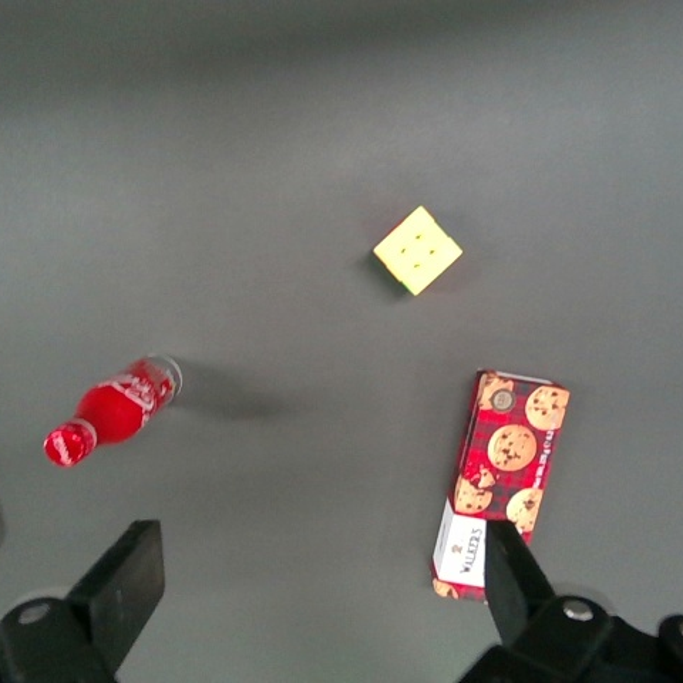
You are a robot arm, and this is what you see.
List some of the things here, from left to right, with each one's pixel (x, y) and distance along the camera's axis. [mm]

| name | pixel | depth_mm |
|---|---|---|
| red soda bottle | [118, 406] | 443 |
| yellow sponge block | [417, 251] | 490 |
| red cookie box | [515, 423] | 540 |

